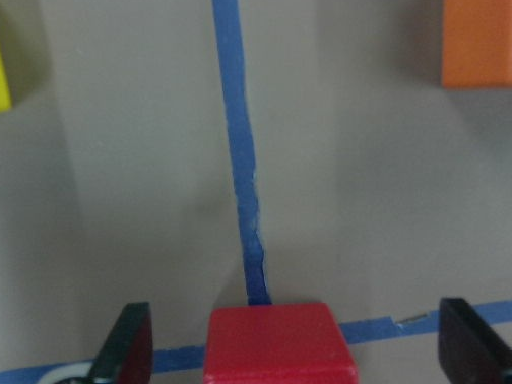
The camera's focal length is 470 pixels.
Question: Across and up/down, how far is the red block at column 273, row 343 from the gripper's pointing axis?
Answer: 5 mm to the left and 20 mm down.

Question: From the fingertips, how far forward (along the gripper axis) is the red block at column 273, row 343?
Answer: Roughly 15 mm.

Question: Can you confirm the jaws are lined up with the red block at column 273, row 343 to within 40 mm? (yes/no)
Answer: Yes.

